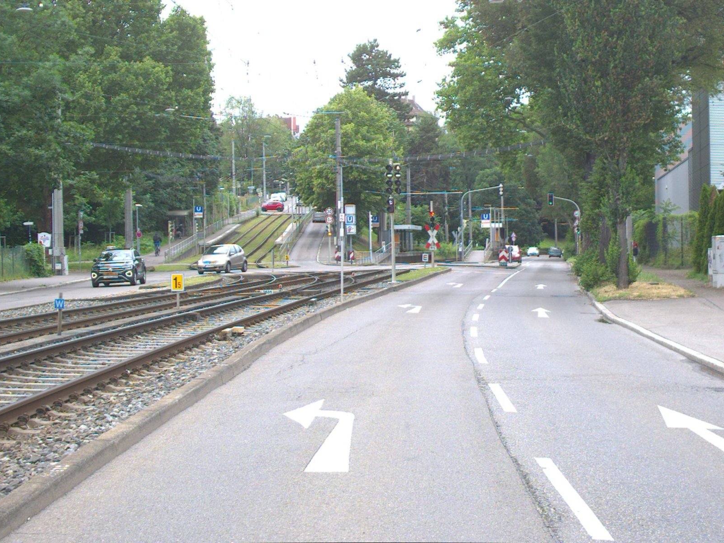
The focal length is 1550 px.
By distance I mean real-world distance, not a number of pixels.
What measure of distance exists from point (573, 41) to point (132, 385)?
116ft

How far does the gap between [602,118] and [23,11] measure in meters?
31.7

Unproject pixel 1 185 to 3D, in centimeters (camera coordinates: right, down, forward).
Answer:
(-1463, -344, 6289)

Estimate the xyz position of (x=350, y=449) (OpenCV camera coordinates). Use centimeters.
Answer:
(-8, 130, 1138)

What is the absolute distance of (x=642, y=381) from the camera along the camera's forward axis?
1815 cm

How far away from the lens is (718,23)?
46404 mm

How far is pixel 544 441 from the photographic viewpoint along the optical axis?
11.9 m

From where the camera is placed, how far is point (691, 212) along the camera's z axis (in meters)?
78.1

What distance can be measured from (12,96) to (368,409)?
52102 millimetres

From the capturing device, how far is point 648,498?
9.33 m

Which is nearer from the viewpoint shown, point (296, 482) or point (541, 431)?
point (296, 482)

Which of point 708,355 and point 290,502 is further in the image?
point 708,355

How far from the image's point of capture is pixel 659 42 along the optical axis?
41.4 meters

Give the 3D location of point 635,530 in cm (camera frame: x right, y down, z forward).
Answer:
(147, 138, 828)

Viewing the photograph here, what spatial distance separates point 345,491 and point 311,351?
12195 mm

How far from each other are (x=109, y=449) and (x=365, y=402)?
184 inches

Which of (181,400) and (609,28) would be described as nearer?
(181,400)

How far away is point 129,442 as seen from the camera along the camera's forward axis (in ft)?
36.3

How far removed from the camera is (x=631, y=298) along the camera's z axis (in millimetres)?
41052

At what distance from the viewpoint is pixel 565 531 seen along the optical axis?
8309 millimetres

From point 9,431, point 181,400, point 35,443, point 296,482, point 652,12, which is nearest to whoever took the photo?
point 296,482

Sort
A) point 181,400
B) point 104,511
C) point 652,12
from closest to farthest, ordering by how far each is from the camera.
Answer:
1. point 104,511
2. point 181,400
3. point 652,12

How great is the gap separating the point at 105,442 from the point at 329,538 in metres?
3.36
